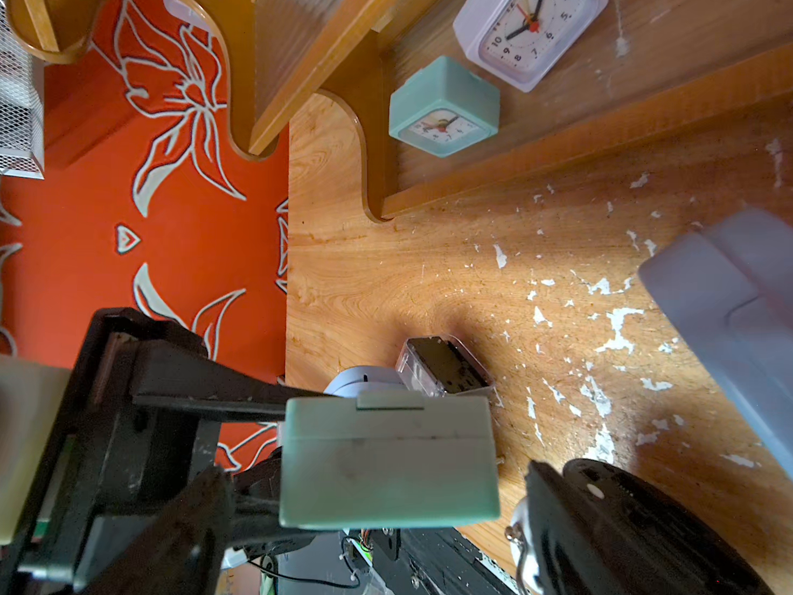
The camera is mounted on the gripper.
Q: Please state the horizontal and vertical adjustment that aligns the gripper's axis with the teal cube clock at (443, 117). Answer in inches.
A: right by 1.7 in, up by 2.7 in
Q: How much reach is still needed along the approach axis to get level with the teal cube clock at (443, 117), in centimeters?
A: 20.8 cm
